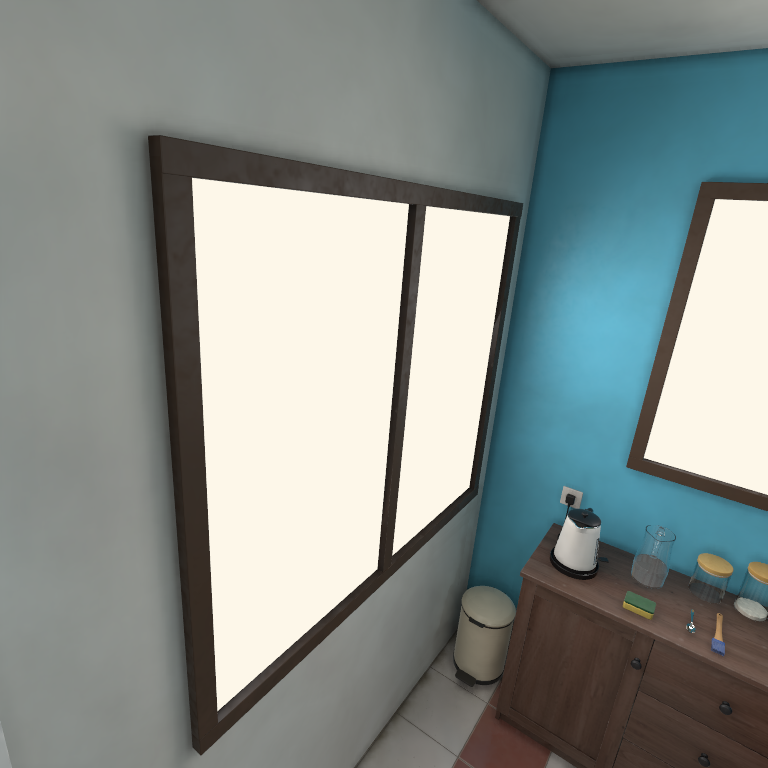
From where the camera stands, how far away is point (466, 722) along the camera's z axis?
2.120m

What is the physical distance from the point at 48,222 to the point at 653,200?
1.801m

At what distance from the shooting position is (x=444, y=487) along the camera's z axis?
6.395ft

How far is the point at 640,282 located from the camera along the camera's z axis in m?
1.791

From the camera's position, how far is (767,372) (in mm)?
1631

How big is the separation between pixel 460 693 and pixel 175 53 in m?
2.530

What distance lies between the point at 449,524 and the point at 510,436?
1.588 feet

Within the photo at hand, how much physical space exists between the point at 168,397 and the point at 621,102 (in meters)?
1.783

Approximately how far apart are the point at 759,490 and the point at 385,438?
1.353 metres

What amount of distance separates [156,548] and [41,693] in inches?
10.21

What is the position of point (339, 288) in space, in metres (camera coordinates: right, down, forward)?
(-0.102, -0.219, 1.124)

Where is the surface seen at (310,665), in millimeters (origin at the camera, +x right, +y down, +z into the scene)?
(-217, 832, 1448)

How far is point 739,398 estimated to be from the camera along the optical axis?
1.692 meters

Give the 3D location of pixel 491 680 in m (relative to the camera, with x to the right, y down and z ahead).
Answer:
(0.504, 1.389, 2.295)

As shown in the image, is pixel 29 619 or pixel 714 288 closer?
pixel 29 619

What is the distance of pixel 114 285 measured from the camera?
2.353ft

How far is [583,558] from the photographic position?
1.837m

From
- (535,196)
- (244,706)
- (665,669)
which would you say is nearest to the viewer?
(244,706)

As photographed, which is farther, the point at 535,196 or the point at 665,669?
the point at 535,196

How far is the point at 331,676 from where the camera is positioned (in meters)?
1.573

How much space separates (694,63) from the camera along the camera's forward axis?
1565 millimetres

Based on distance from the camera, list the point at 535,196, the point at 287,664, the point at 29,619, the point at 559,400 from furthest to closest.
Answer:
the point at 559,400 → the point at 535,196 → the point at 287,664 → the point at 29,619

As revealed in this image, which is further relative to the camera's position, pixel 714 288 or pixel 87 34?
pixel 714 288
